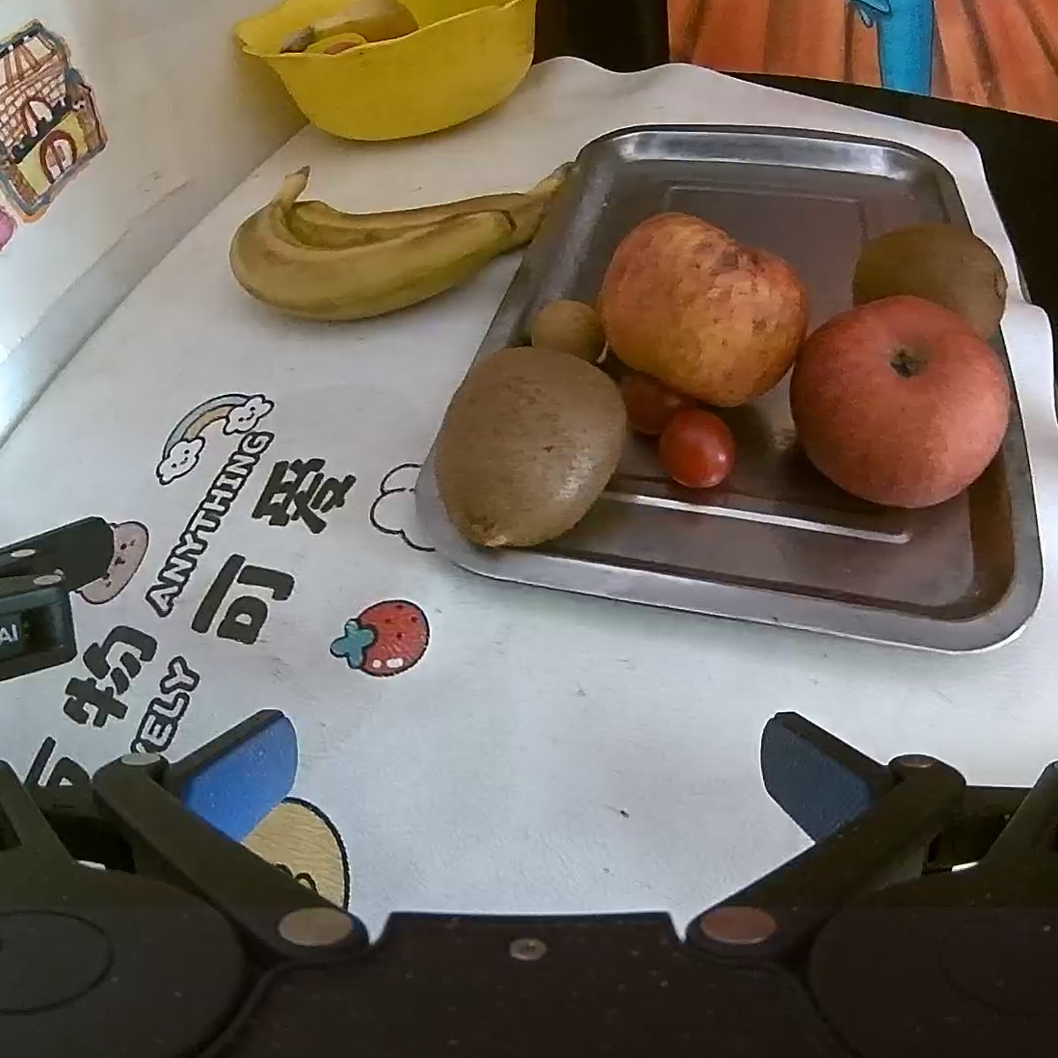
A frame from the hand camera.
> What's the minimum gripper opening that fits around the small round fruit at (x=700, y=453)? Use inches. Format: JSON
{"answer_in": 1.0}
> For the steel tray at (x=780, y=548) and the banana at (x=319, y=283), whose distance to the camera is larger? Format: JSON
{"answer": "banana"}
